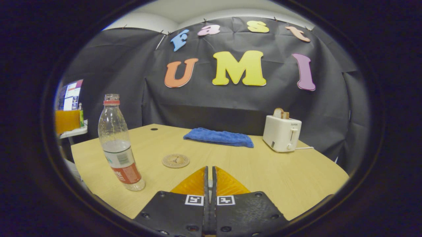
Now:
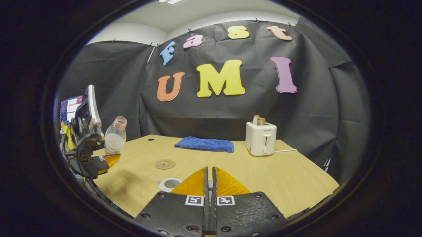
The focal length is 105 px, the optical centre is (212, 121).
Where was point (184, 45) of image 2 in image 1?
[199, 33]
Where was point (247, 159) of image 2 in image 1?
[270, 155]
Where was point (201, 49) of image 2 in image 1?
[218, 37]
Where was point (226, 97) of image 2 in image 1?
[245, 87]
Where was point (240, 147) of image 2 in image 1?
[259, 142]
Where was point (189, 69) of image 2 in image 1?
[204, 55]
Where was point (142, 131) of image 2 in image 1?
[144, 119]
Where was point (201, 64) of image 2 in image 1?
[218, 51]
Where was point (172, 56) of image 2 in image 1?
[185, 43]
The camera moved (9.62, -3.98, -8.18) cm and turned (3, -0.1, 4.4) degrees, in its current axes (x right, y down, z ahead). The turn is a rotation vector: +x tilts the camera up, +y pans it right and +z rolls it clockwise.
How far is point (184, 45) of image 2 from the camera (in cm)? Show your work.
In image 1: (199, 33)
Lens distortion: too large to triangulate
Estimated depth ≈ 83.5 cm
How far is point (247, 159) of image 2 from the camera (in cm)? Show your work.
In image 1: (270, 155)
Lens distortion: too large to triangulate
Estimated depth ≈ 43.8 cm
